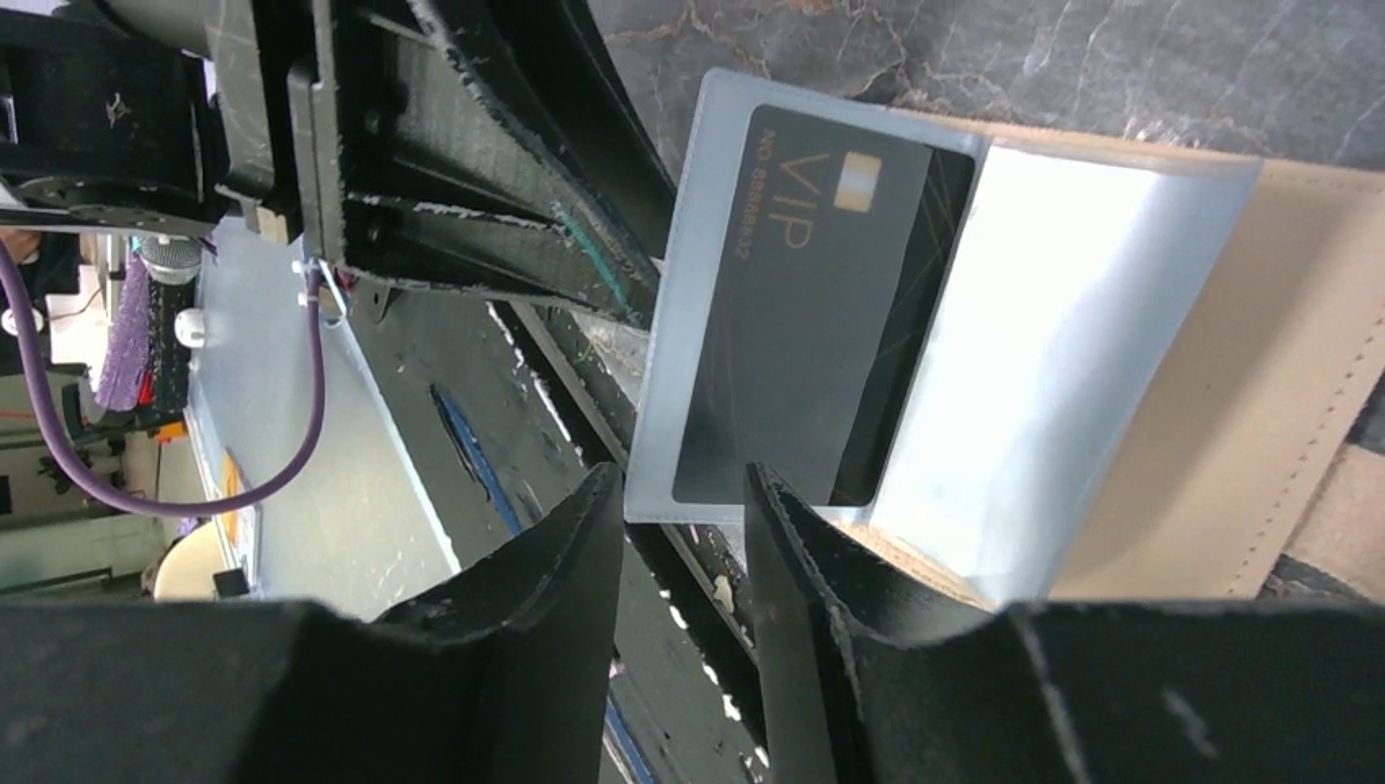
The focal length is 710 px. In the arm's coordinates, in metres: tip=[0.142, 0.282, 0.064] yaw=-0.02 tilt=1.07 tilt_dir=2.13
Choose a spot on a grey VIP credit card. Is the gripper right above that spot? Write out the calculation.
Grey VIP credit card: pixel (848, 203)
Spot straight below the gripper: (690, 474)
Gap right in the image ~ 0.028 m
Gap up in the image ~ 0.056 m
Image right, in the arm's axes = (cos(yaw), sin(yaw)) = (cos(-0.02), sin(-0.02)) = (1.000, -0.020)
Image up, in the arm's axes = (-sin(yaw), cos(yaw)) = (0.020, 1.000)
Move = gap right * image right + gap up * image up = 0.028 * (1.000, -0.020) + 0.056 * (0.020, 1.000) = (0.029, 0.055) m
Goal = tip + move = (0.142, 0.282) + (0.029, 0.055) = (0.171, 0.337) m
Length of the move = sqrt(0.029**2 + 0.055**2) = 0.062 m
Lined up (within 0.02 m)? 0.062 >= 0.02, so no
